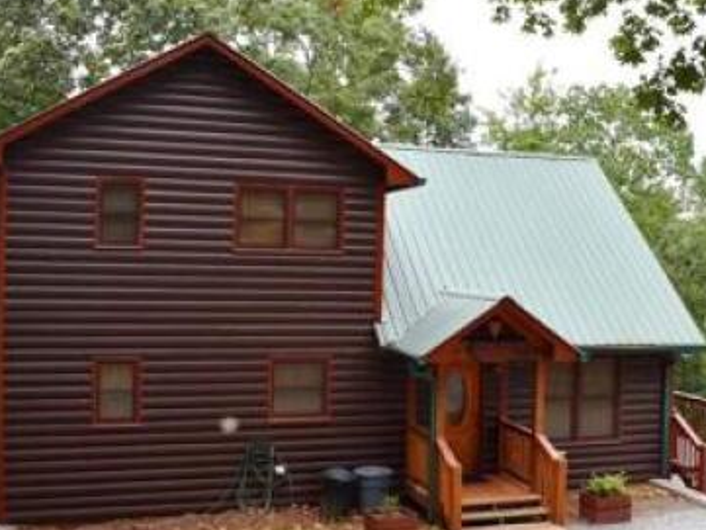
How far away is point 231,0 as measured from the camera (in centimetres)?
2709

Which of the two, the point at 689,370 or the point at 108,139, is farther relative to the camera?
the point at 689,370

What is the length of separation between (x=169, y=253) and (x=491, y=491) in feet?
19.5

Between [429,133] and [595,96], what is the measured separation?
5.49 m

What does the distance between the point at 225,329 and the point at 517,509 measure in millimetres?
5061

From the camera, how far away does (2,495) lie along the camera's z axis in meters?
14.5

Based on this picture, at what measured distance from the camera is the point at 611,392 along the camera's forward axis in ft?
56.7

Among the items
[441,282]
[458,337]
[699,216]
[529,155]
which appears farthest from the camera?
[699,216]

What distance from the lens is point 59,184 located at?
48.4ft

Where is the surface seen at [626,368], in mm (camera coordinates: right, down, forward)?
(4756, 1805, 17264)

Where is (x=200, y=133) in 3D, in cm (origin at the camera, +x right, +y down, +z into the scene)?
(-221, -192, 1523)

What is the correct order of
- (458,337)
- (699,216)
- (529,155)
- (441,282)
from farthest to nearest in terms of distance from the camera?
1. (699,216)
2. (529,155)
3. (441,282)
4. (458,337)

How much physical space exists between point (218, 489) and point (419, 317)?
13.2 ft

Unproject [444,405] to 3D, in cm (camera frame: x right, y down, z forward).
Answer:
(139, 213, 1528)

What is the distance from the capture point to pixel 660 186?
3214 centimetres

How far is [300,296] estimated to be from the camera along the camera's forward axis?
51.4ft

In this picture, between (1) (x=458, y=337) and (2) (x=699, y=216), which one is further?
(2) (x=699, y=216)

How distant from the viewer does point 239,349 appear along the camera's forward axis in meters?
15.4

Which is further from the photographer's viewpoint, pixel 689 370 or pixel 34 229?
pixel 689 370

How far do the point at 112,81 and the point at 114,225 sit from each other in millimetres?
2043

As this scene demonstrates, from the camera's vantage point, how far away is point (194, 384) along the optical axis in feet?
49.9

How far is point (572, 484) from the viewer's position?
16855 millimetres

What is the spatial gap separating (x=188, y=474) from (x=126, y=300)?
2.71 metres
